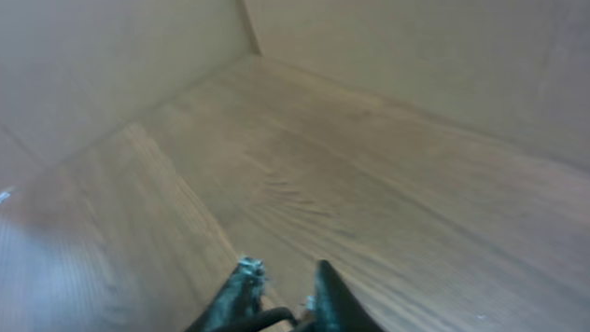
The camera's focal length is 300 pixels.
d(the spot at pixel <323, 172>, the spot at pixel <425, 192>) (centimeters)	15.1
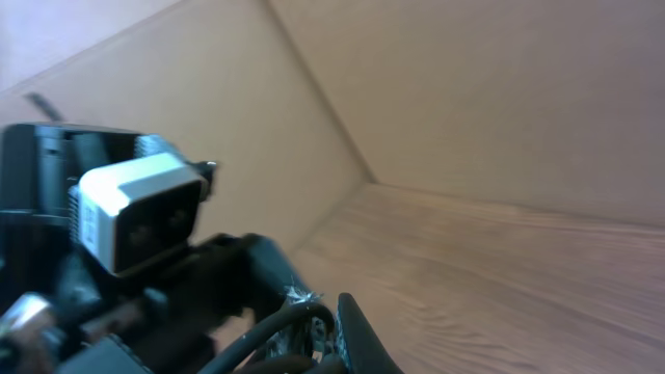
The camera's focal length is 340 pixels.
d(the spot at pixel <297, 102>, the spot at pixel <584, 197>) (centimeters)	68.4
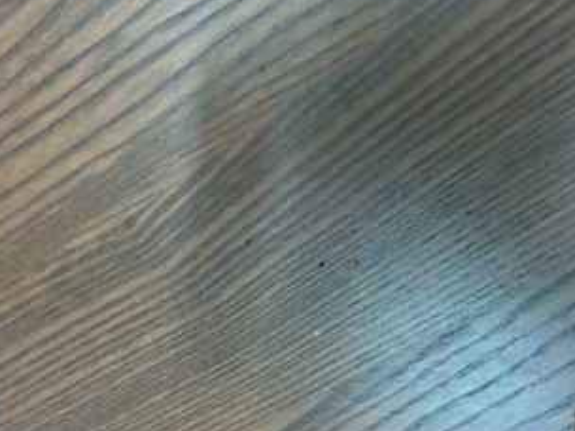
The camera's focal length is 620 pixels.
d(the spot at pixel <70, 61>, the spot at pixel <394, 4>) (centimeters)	10.0
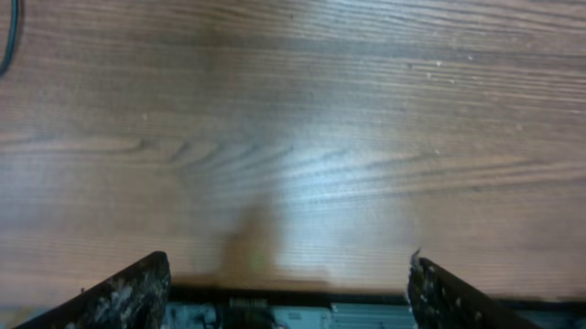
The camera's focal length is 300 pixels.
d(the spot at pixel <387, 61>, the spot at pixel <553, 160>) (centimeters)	18.9
